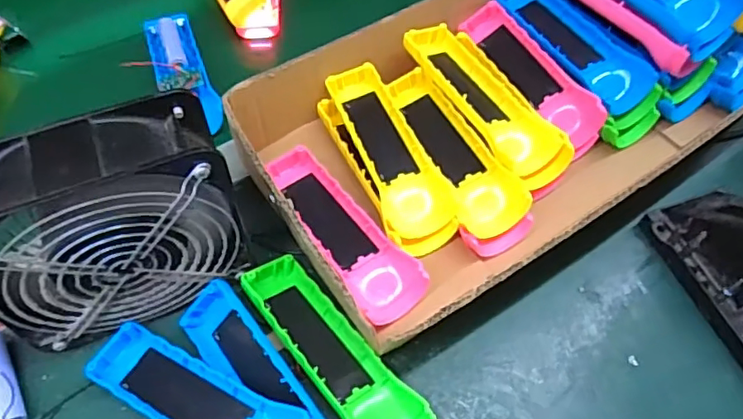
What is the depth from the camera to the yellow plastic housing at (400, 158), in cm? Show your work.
Edges: (340, 73), (433, 234)
True size across the line of sight ~ 14.0 cm
Size in pixels = sqrt((433 - 340)**2 + (234 - 73)**2) = 186 px
Focal length ~ 560 px
Distance from the camera = focal length * true size / size in pixels = 560 * 14.0 / 186 = 42.2 cm
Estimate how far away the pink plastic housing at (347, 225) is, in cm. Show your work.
Edges: (293, 148), (408, 312)
True size across the line of sight ~ 14.6 cm
Size in pixels = sqrt((408 - 293)**2 + (312 - 148)**2) = 200 px
Distance from the camera = focal length * true size / size in pixels = 560 * 14.6 / 200 = 40.9 cm
